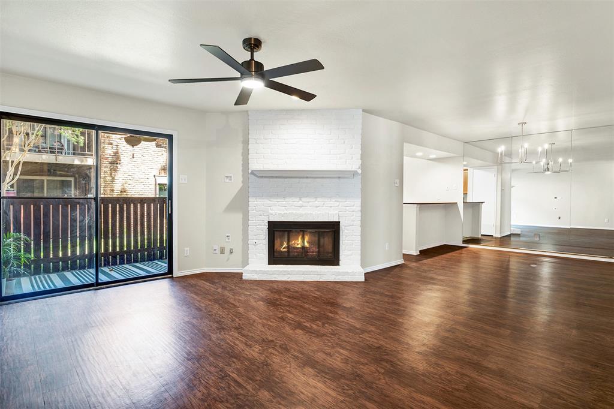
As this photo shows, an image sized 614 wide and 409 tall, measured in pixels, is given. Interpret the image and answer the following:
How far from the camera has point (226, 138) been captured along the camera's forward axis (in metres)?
4.66

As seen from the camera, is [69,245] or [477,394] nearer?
[477,394]

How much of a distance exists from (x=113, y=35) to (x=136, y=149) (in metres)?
2.18

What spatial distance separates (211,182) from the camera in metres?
4.70

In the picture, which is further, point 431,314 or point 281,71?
point 431,314

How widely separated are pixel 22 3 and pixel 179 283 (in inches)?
130

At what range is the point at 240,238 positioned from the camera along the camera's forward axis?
4.70 m

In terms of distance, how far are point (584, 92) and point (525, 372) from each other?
362 centimetres

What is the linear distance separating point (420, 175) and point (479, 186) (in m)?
1.61

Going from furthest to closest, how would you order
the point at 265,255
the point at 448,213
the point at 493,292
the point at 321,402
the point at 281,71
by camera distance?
the point at 448,213 > the point at 265,255 > the point at 493,292 > the point at 281,71 > the point at 321,402

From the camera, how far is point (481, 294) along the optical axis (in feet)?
11.9

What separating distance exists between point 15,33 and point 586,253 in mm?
8964

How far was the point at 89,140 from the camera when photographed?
386 centimetres

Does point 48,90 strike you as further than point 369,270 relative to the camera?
No

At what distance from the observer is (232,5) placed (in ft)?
6.64

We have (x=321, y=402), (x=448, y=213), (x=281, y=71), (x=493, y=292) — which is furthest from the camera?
(x=448, y=213)

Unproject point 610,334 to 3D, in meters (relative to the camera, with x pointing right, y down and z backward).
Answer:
(2.74, 1.17, -2.58)

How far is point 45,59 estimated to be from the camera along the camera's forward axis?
2846 millimetres

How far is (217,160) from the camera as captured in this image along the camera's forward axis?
4680 mm

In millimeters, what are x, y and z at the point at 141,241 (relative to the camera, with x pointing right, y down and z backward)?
(-2595, 577, -4477)

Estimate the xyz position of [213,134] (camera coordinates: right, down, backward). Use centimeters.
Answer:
(-154, -114, -468)

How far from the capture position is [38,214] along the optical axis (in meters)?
3.57

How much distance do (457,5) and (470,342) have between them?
2.63m
